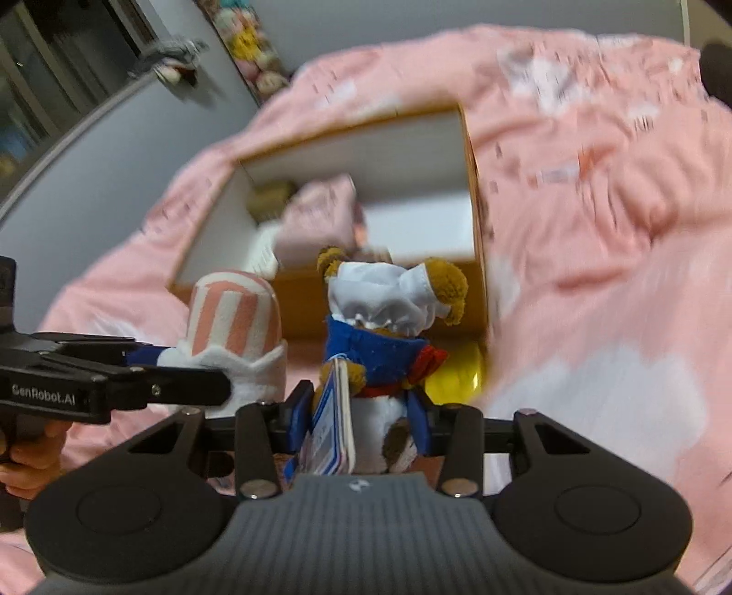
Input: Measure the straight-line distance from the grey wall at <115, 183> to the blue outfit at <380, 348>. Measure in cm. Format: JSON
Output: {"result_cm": 129}
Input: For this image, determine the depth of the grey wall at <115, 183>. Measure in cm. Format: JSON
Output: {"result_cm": 93}
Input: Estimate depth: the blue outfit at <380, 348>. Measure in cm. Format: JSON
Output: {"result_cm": 13}
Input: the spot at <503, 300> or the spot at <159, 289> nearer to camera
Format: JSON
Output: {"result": "spot at <503, 300>"}
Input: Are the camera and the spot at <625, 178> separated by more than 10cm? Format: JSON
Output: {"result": true}
